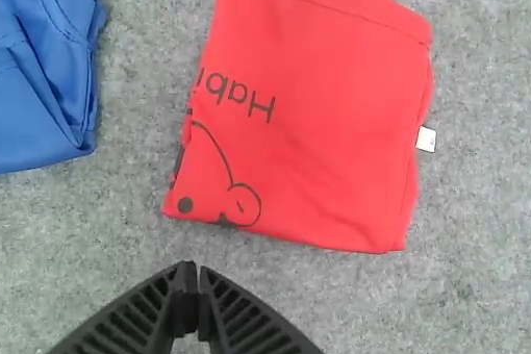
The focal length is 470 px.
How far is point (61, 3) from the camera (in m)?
0.256
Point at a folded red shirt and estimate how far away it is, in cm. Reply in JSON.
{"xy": [308, 105], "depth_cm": 29.5}
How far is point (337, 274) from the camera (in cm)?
31.0
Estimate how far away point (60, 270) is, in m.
0.272
